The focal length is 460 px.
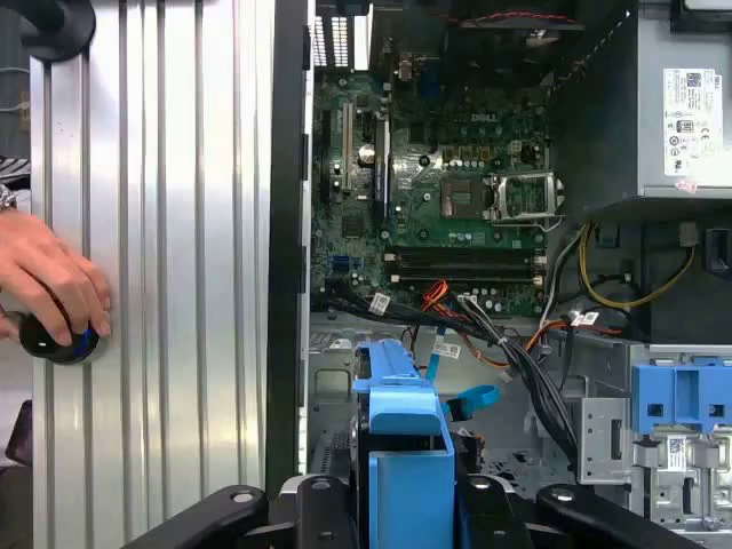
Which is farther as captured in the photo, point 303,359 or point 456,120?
point 456,120

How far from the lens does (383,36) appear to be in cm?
39.6

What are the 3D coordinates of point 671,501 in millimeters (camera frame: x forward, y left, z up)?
(319, -219, -158)

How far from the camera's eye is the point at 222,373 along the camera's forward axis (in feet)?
1.554

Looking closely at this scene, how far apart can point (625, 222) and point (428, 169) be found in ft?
0.670

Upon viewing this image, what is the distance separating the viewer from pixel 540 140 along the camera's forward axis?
0.465 metres

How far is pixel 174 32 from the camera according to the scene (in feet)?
1.566

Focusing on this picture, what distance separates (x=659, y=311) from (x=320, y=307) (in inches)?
13.15

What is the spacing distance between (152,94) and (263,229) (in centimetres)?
18.6

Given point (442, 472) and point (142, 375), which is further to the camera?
point (142, 375)

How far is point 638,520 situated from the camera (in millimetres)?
97

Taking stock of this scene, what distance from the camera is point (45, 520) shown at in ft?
1.537

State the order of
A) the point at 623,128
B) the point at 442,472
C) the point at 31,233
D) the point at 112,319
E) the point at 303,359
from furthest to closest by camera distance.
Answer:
1. the point at 112,319
2. the point at 31,233
3. the point at 623,128
4. the point at 303,359
5. the point at 442,472

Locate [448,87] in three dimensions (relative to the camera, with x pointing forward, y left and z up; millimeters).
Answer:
(465, -88, 198)

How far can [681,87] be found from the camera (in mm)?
326

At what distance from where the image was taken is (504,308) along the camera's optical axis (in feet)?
1.512

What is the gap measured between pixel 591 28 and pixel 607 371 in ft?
0.901
